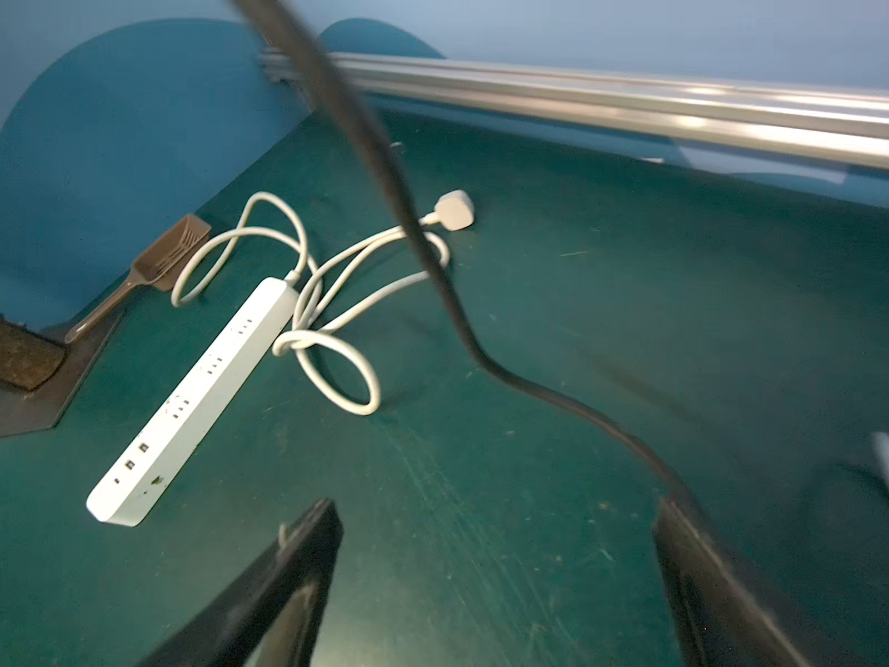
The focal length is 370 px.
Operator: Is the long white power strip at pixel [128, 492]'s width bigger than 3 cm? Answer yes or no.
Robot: Yes.
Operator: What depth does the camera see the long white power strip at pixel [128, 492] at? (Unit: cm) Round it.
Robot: 30
